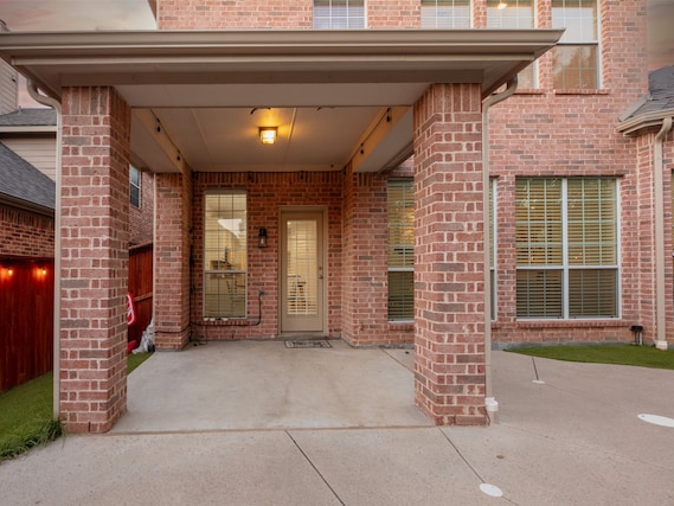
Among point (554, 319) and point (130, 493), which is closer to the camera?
point (130, 493)

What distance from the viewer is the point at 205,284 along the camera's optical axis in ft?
21.7

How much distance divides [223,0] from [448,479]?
619 centimetres

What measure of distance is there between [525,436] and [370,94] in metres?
2.94

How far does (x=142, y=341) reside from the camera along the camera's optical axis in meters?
5.87

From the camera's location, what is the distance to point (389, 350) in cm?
598

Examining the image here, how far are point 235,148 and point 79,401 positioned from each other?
3818 mm

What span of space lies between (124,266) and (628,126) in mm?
7121

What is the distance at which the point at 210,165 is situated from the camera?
6.46 meters

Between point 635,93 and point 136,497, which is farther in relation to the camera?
point 635,93

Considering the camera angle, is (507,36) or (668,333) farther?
(668,333)

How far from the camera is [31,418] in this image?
3.03 m

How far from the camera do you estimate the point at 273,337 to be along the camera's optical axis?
6640 millimetres

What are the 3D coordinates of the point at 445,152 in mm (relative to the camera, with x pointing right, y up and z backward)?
(860, 800, -3158)

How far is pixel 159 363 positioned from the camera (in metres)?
5.06

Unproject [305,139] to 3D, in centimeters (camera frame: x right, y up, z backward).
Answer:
(-44, 154, -529)

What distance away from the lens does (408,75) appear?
3.11 metres

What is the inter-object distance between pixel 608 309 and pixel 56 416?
7296 mm

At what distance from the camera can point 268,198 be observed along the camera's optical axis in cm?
674

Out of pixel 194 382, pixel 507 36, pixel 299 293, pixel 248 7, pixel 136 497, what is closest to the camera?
pixel 136 497

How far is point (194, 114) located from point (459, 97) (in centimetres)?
279

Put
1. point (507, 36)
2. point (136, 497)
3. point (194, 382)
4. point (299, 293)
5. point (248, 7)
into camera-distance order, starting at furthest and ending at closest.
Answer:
point (299, 293)
point (248, 7)
point (194, 382)
point (507, 36)
point (136, 497)

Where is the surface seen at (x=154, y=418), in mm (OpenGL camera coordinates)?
(-1502, -1363, -3168)
